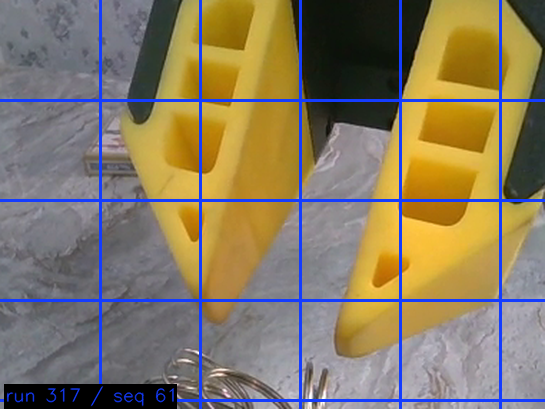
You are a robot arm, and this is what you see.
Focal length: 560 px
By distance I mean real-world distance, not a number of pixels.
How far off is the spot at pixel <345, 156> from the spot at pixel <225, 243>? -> 41.7 centimeters
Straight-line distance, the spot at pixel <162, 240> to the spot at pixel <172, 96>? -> 29.7 centimeters
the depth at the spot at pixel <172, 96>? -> 10.5 centimeters
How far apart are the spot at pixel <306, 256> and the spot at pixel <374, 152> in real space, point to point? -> 17.4 centimeters
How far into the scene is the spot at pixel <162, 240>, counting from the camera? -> 39.3 centimeters
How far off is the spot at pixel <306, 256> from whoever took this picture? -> 37.8 centimeters
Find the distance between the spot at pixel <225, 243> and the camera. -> 10.0 centimeters
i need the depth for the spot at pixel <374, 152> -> 51.4 centimeters
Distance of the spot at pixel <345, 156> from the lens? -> 50.8 centimeters
